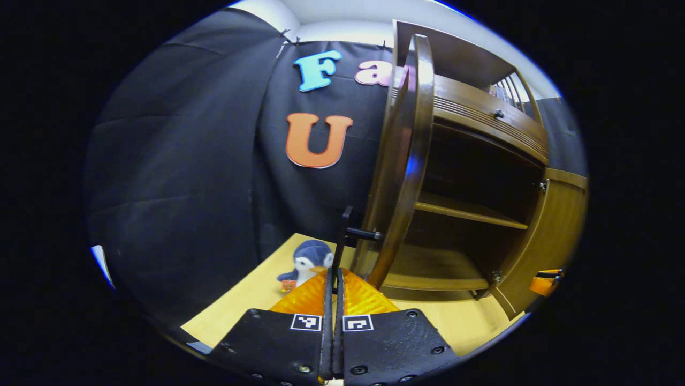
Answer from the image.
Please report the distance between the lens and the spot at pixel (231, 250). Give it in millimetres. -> Approx. 628 millimetres.
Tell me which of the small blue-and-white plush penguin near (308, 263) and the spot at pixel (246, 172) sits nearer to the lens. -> The small blue-and-white plush penguin near (308, 263).
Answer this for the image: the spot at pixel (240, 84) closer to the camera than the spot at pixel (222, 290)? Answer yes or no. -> Yes.
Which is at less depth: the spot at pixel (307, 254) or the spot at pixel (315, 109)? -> The spot at pixel (307, 254).
